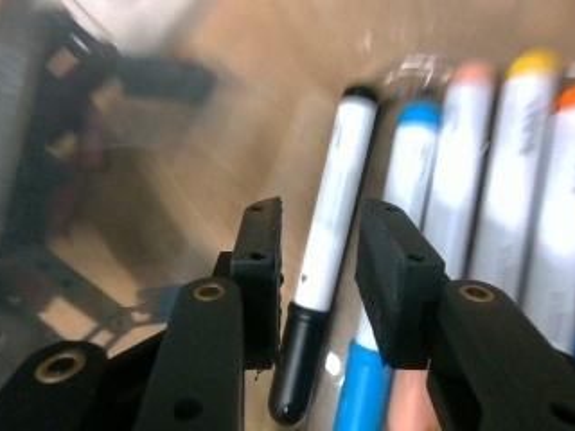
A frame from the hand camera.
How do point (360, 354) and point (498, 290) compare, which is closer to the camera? point (498, 290)
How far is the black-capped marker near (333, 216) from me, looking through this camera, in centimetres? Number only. 15.0
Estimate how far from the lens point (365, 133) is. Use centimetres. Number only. 15.0
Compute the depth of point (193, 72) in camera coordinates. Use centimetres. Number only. 20.2
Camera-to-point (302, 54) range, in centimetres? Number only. 18.1
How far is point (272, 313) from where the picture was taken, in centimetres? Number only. 8.0
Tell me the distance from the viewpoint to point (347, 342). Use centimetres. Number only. 15.9
